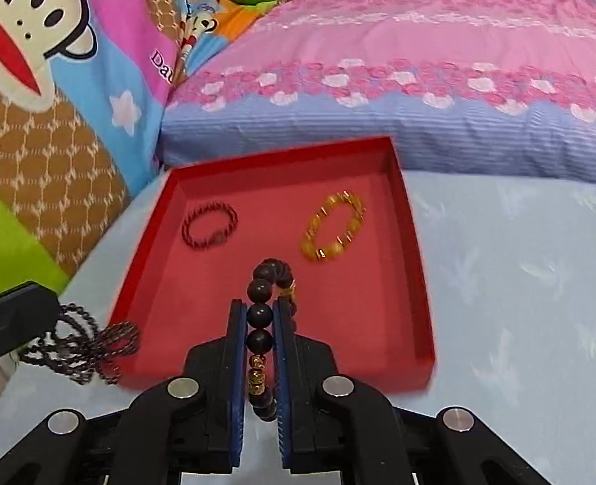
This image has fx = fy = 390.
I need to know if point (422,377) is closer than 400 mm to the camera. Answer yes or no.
Yes.
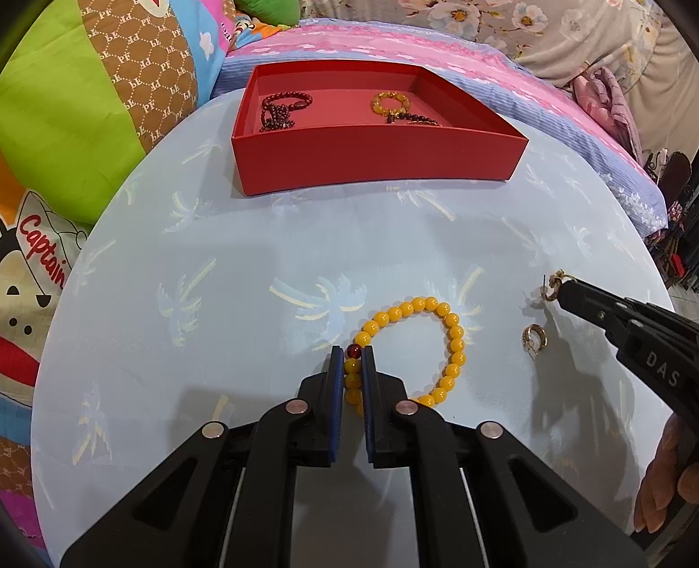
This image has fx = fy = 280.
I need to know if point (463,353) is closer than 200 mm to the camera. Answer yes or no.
Yes.
